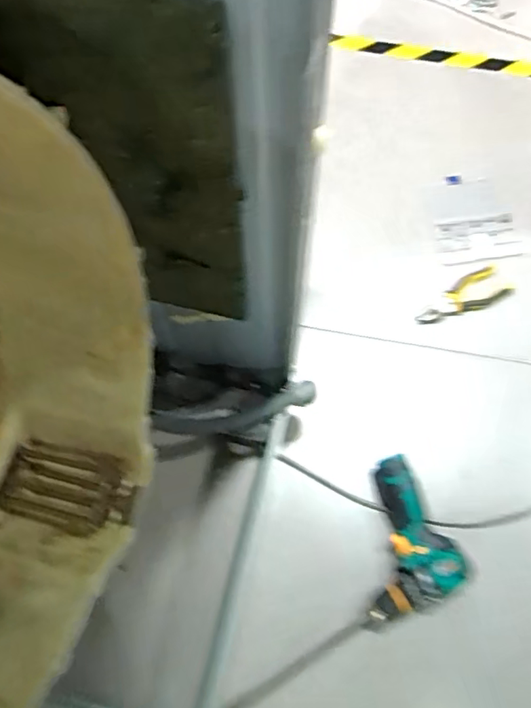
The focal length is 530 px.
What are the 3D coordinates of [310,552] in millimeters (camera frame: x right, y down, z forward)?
(70, 298, 820)

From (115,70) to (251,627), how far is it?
0.738 m

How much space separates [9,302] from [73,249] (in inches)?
4.81

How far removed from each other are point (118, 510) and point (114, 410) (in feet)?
0.378

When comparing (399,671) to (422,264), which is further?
(422,264)

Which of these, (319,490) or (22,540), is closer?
(22,540)

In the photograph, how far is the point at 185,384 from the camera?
896mm

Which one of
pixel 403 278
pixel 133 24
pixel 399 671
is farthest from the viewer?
pixel 403 278

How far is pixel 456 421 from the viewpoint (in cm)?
92.5

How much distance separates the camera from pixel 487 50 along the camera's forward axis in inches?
50.68

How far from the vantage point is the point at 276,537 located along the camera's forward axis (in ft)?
2.753

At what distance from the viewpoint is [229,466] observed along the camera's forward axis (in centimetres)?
86.0

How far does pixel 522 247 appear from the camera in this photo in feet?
3.340

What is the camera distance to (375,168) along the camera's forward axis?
3.808 feet

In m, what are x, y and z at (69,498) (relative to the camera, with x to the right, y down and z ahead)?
(-0.230, 0.169, 0.651)

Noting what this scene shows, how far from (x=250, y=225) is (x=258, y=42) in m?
0.196

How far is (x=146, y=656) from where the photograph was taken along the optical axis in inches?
30.26

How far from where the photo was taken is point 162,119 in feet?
1.304

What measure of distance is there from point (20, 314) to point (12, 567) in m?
0.277

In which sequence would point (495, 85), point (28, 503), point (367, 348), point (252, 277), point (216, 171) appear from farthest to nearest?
point (495, 85), point (367, 348), point (28, 503), point (252, 277), point (216, 171)

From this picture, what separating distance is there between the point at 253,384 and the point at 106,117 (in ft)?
1.772

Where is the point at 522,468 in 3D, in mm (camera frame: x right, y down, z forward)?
(428, 190, 876)

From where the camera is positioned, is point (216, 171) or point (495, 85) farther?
point (495, 85)
